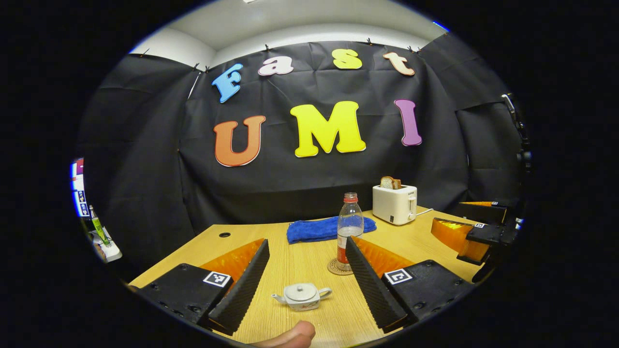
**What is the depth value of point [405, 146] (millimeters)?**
Roughly 640 mm.

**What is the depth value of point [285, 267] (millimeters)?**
Roughly 339 mm.

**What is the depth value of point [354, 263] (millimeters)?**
Roughly 107 mm.

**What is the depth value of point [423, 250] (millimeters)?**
Roughly 287 mm.

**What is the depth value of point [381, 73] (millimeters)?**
Roughly 642 mm.

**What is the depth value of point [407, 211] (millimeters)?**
Roughly 454 mm.

